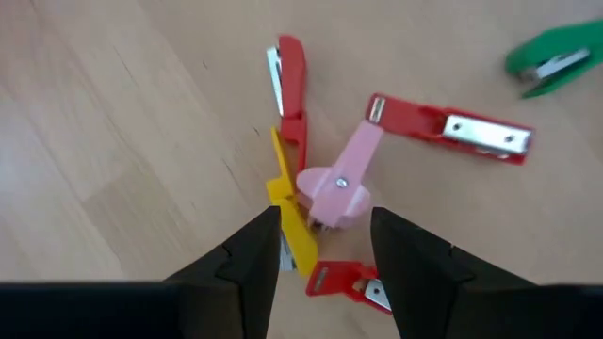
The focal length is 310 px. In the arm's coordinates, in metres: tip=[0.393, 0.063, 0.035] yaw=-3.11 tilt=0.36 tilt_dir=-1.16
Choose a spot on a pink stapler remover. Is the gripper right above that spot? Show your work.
Pink stapler remover: at (338, 186)
Going straight down, the gripper lands at: (330, 217)
Gap right in the picture ~ 0.003 m
Gap up in the picture ~ 0.012 m
Picture right, in the arm's axes = (cos(yaw), sin(yaw)) = (cos(-3.11), sin(-3.11)) = (-1.000, -0.032)
Picture up, in the arm's axes = (-sin(yaw), cos(yaw)) = (0.032, -1.000)
Move = gap right * picture right + gap up * picture up = 0.003 * (-1.000, -0.032) + 0.012 * (0.032, -1.000) = (-0.003, -0.012) m
New position = tip + move = (0.393, 0.063) + (-0.003, -0.012) = (0.390, 0.051) m
Distance to move = sqrt((-0.003)**2 + (-0.012)**2) = 0.012 m
Lined up (within 0.02 m)? 0.012 < 0.02, so yes
